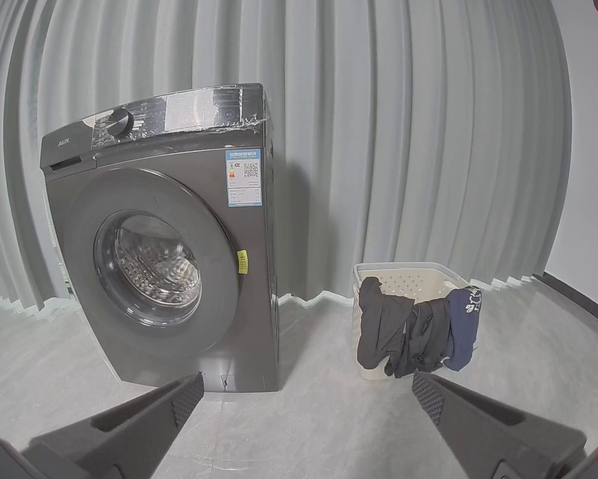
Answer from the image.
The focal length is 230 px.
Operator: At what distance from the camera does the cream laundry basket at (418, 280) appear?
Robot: That's 0.815 m.
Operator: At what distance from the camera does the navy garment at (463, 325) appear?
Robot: That's 0.535 m.
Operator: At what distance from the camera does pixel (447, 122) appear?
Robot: That's 0.981 m.
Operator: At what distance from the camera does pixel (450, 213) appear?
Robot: That's 1.092 m.
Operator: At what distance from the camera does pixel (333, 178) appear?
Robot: That's 1.052 m.
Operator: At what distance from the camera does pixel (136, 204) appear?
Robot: That's 0.402 m.
